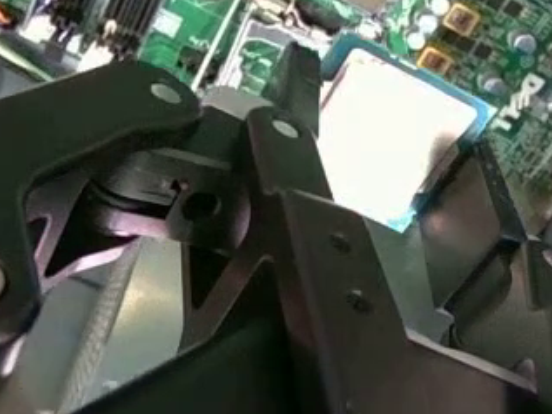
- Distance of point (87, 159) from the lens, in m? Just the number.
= 0.091
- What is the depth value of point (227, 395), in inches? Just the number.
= 2.8
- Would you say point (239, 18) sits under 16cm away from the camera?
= No
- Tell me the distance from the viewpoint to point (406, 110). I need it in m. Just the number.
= 0.144
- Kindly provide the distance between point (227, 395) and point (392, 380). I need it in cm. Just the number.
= 1.7
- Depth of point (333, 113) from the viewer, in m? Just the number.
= 0.145
